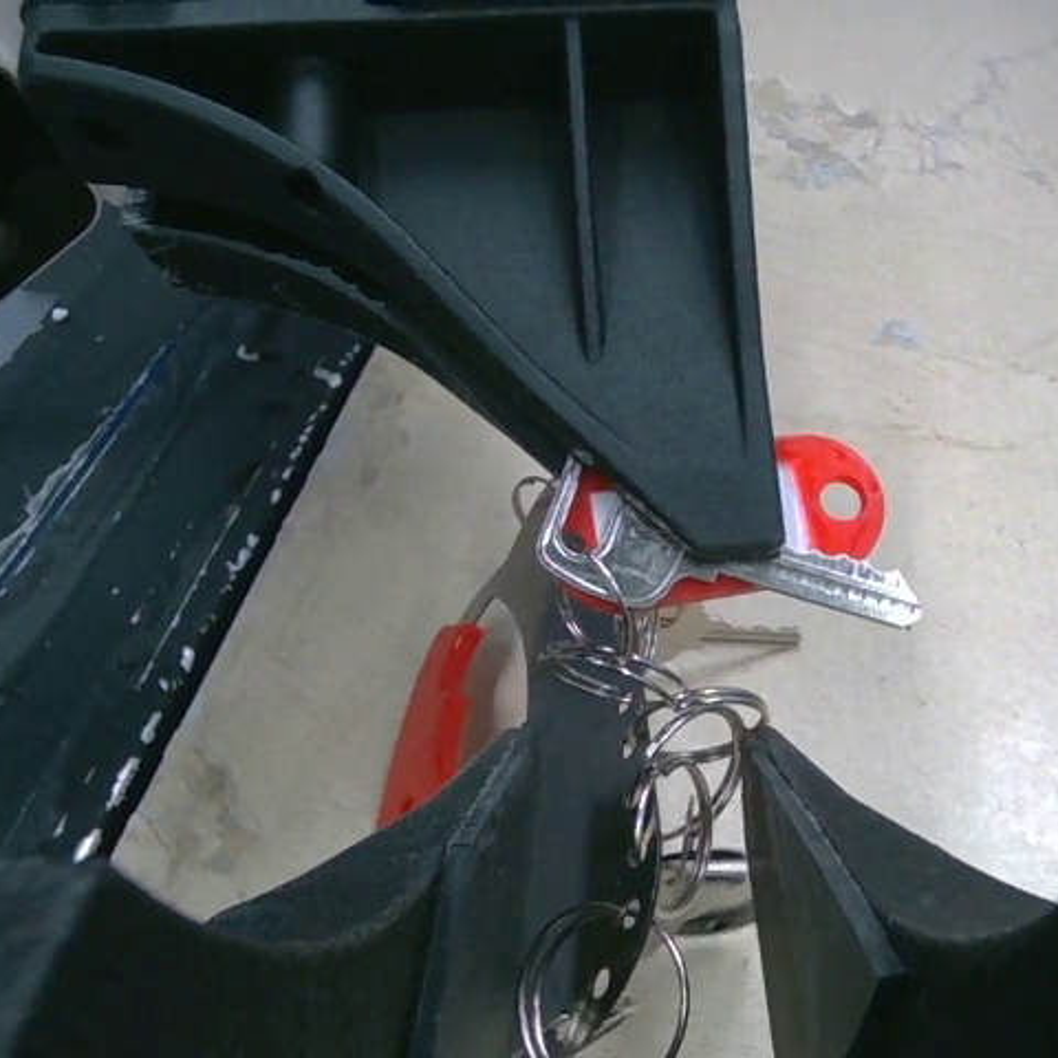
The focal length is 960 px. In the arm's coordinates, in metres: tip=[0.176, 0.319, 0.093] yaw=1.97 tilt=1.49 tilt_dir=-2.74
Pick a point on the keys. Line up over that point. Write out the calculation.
Keys: pixel (814, 578)
Spot straight below the gripper: (640, 711)
Gap right in the image: about 0.024 m
Gap up in the image: about 0.007 m
Image right, in the arm's axes = (cos(yaw), sin(yaw)) = (cos(1.97), sin(1.97)) = (-0.389, 0.921)
Image up, in the arm's axes = (-sin(yaw), cos(yaw)) = (-0.921, -0.389)
Move = gap right * image right + gap up * image up = 0.024 * (-0.389, 0.921) + 0.007 * (-0.921, -0.389) = (-0.016, 0.019) m
Target = tip + move = (0.176, 0.319) + (-0.016, 0.019) = (0.160, 0.338) m
Distance to move = sqrt((-0.016)^2 + 0.019^2) = 0.025 m
Already lined up (within 0.02 m)? 0.025 >= 0.02, so no
